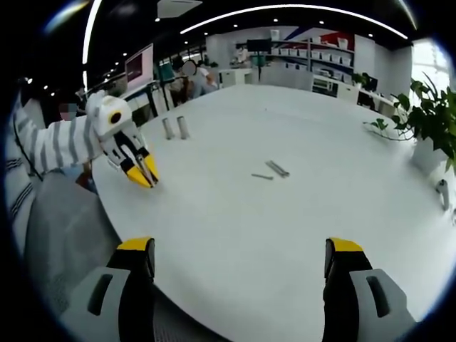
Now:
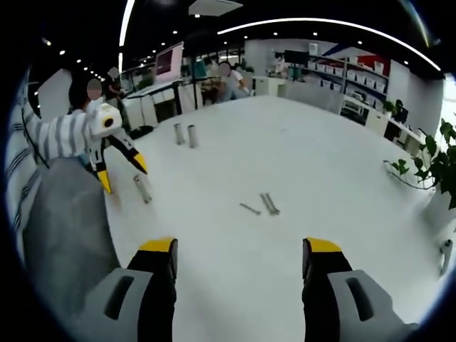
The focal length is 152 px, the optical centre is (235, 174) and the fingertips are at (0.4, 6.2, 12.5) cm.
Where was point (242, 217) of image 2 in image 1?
[258, 185]
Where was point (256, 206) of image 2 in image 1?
[267, 173]
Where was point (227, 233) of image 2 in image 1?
[250, 201]
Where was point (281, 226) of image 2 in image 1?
[294, 187]
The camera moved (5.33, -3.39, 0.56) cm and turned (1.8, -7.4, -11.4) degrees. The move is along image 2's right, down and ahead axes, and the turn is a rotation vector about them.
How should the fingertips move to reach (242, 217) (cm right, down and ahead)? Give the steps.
In image 1: (258, 185)
Lens distortion: small
Without the rotation = (258, 185) rotated by (-1.8, 7.4, 11.4) degrees = (275, 197)
Disparity in x = 275 - 242 = 33 px
Pixels from centre = 275 - 235 = 40 px
Depth = (focal length * move right - pixels from centre * move ahead) / disparity = (152 * 5.33 - 40 * 0.56) / 33 = (810.16 - 22.4) / 33 = 787.76 / 33 = 23.9 cm
Right of the camera ≈ 1.1 cm
Down from the camera ≈ 7.1 cm
Offset = (right, down, depth) - fingertips = (1.1, 7.1, 23.9) - (0.4, 6.2, 12.5) = (0.7, 0.9, 11.4) cm
If I closed now, would that point be between the fingertips? no
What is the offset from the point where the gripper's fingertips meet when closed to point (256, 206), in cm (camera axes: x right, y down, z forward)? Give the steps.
In image 1: (267, 173)
Lens distortion: small
Without the rotation = (267, 173) rotated by (-1.8, 7.4, 11.4) degrees = (287, 186)
Disparity in x = 287 - 256 = 31 px
Pixels from centre = 287 - 235 = 52 px
Depth = (focal length * move right - pixels from centre * move ahead) / disparity = (152 * 5.33 - 52 * 0.56) / 31 = (810.16 - 29.12) / 31 = 781.04 / 31 = 25.2 cm
Right of the camera ≈ 3.6 cm
Down from the camera ≈ 5.6 cm
Offset = (right, down, depth) - fingertips = (3.6, 5.6, 25.2) - (0.4, 6.2, 12.5) = (3.2, -0.6, 12.7) cm
If I closed now, would that point be between the fingertips? no
